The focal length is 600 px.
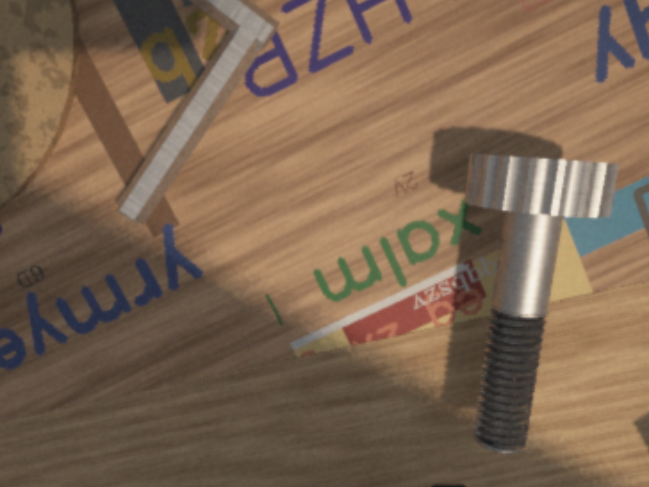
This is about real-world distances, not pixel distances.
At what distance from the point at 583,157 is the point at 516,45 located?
0.099 ft

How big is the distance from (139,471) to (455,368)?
0.085 metres

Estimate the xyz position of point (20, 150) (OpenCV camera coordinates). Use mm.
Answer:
(-68, -21, 133)

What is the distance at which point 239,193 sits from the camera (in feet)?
0.462

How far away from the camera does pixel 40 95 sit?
0.431 feet

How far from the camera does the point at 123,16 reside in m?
0.133

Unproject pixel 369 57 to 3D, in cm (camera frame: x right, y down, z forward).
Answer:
(1.0, -4.1, 13.7)

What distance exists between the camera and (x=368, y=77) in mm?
138

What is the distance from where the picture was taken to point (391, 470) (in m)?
0.154

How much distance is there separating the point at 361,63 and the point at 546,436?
4.07 inches

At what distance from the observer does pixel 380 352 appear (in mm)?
148

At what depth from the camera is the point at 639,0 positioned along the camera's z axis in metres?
0.138

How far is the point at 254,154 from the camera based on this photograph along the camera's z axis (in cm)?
14.0

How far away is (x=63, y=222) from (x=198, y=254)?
3.3 cm

